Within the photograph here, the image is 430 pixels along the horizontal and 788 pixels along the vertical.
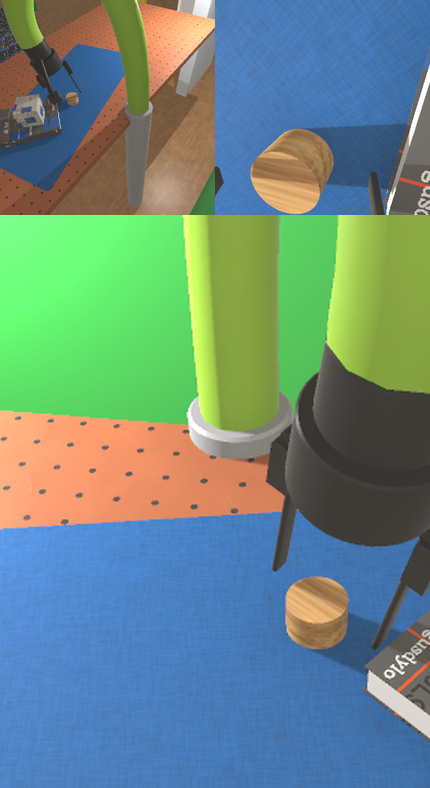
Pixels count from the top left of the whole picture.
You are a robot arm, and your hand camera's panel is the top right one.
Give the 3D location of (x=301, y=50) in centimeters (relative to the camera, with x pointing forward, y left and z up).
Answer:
(11.0, 1.0, 2.9)

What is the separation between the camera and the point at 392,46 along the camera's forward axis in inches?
3.74

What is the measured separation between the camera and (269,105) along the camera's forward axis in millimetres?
129

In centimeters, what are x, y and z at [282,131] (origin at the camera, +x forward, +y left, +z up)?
(13.3, 2.4, -1.5)

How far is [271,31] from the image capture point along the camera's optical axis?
112 millimetres

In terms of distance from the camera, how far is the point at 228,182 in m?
0.166

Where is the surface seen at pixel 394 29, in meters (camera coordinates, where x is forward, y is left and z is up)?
(0.092, -0.032, 0.035)

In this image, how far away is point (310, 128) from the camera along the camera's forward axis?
0.125 metres

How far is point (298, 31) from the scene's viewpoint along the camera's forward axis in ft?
0.351

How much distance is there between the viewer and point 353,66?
104 mm

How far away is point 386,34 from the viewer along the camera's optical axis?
9.4 centimetres

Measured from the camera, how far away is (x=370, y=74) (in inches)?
4.05
